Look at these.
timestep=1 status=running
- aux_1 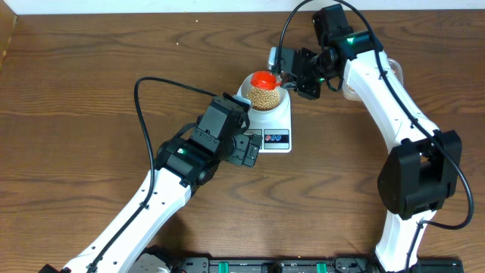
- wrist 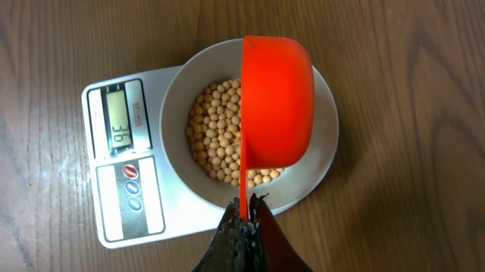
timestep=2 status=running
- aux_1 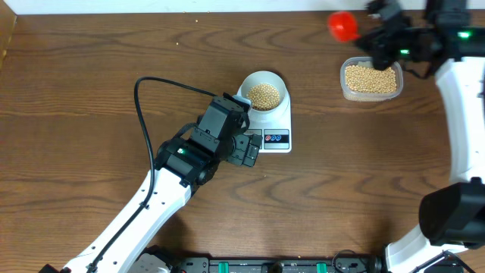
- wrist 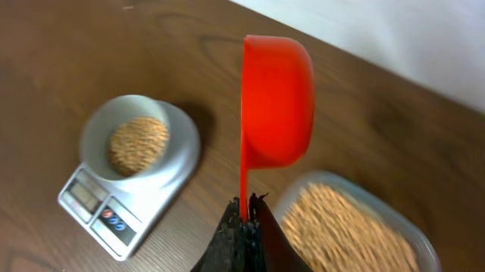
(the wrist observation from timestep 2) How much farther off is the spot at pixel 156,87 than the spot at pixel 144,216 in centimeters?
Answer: 9.1
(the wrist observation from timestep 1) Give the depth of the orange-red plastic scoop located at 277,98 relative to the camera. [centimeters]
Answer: 9.4
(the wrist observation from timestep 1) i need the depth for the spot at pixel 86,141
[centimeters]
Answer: 23.8
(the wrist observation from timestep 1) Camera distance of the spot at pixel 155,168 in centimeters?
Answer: 21.7
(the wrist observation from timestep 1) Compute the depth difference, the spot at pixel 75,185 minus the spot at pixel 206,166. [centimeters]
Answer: 4.3
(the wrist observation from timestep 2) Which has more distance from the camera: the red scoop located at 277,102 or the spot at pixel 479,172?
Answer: spot at pixel 479,172
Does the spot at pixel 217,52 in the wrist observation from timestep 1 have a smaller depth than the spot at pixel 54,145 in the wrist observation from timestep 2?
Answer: yes
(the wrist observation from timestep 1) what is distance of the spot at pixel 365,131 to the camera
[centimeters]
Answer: 25.2
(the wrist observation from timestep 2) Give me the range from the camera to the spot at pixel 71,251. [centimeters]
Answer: 36.2
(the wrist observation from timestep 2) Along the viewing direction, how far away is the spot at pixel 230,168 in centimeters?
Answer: 37.0
